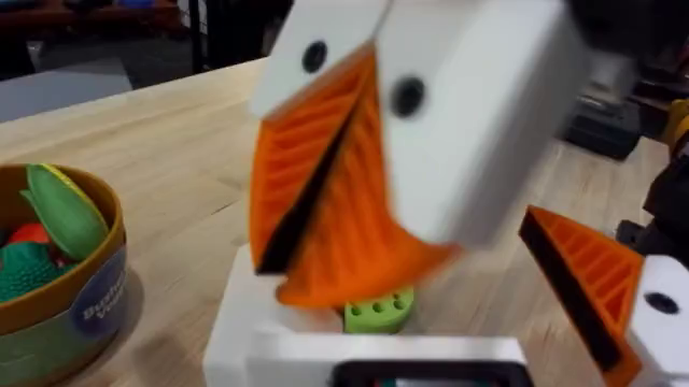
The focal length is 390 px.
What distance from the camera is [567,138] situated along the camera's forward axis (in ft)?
2.241

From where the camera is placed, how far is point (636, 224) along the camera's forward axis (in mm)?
482

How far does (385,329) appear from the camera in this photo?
0.311 meters

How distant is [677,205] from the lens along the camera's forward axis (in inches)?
12.89
